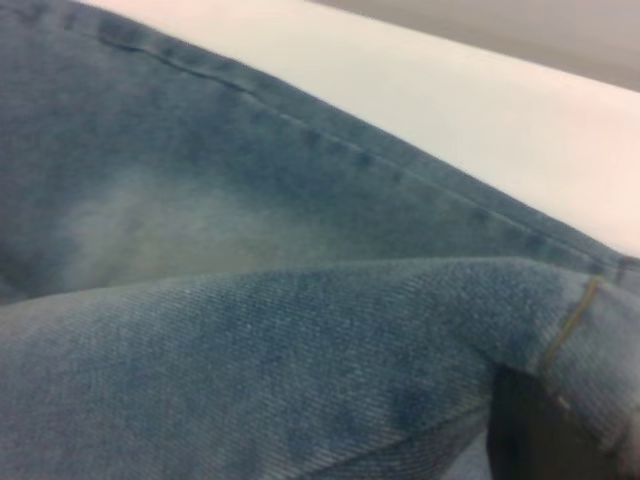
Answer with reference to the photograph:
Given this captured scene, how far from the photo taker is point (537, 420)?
101 millimetres

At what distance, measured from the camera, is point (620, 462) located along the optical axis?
104mm

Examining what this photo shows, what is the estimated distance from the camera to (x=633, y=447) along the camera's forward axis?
101 mm
